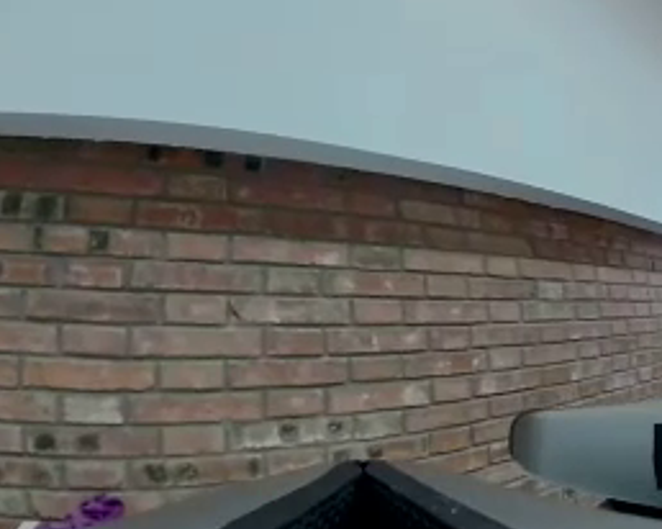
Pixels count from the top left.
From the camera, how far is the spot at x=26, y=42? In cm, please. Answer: around 50.4 cm
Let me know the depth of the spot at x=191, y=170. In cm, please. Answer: around 71.9 cm
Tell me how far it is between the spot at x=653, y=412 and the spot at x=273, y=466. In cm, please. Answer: around 72.1 cm
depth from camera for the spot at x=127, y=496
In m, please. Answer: around 0.588 m
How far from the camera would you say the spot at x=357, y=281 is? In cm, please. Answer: around 80.1 cm
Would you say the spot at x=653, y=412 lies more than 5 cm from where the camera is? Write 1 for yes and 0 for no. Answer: 1
